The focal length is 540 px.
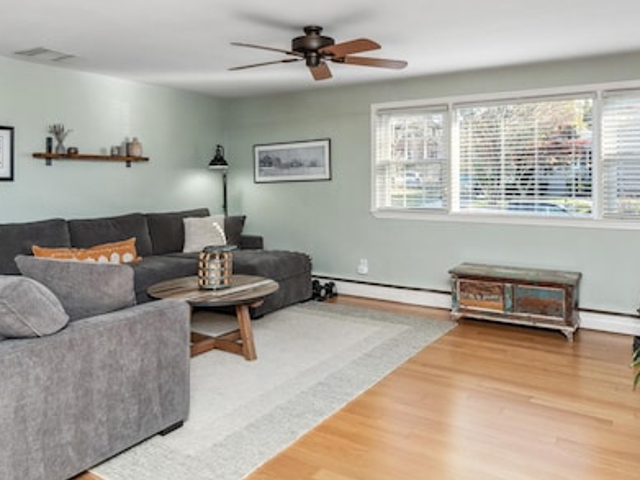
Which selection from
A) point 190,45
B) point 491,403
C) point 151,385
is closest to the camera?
point 151,385

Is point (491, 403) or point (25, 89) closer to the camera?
point (491, 403)

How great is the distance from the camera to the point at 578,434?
2.73 m

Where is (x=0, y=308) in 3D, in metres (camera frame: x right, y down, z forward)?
(-1.18, 0.25, 1.96)

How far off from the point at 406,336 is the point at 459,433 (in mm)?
1614

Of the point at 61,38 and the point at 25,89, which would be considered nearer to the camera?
the point at 61,38

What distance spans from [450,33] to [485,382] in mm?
2310

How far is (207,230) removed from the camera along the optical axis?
215 inches

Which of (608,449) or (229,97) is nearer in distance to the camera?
(608,449)

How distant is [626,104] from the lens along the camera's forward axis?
171 inches

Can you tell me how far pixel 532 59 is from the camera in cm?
446

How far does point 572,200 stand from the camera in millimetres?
4655

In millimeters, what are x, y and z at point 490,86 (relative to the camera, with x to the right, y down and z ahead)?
(1544, -1409, 4852)

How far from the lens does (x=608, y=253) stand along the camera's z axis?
4510 mm

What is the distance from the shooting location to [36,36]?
3.58 m

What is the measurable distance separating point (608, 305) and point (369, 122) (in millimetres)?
2748

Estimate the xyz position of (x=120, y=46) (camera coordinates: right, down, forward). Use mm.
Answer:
(-1500, -1450, 3881)

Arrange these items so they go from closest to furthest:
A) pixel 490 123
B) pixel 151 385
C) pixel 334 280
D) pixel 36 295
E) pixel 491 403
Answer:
pixel 36 295 → pixel 151 385 → pixel 491 403 → pixel 490 123 → pixel 334 280

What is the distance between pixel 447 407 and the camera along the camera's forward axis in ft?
9.99

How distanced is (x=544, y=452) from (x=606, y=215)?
2644 mm

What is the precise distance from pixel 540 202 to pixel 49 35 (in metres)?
4.14

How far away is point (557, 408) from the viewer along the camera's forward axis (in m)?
3.04

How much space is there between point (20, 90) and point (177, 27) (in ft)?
6.04
